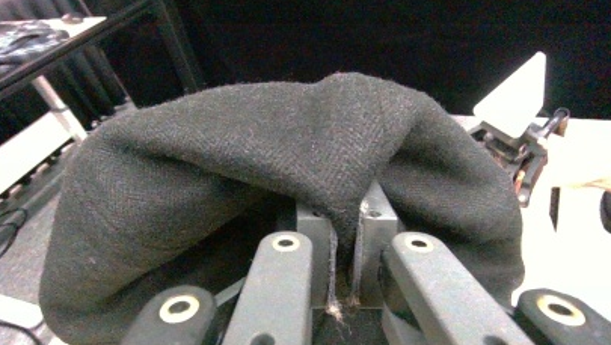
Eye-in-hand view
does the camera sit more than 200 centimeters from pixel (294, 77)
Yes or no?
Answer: No.
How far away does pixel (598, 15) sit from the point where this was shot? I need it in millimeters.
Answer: 1089 millimeters.
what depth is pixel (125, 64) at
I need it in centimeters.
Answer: 140.3 centimeters.
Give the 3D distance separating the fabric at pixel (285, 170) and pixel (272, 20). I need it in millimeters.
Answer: 1387 millimeters.
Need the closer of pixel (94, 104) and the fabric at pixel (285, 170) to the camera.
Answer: The fabric at pixel (285, 170).
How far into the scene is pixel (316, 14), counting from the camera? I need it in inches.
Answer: 49.6 inches.
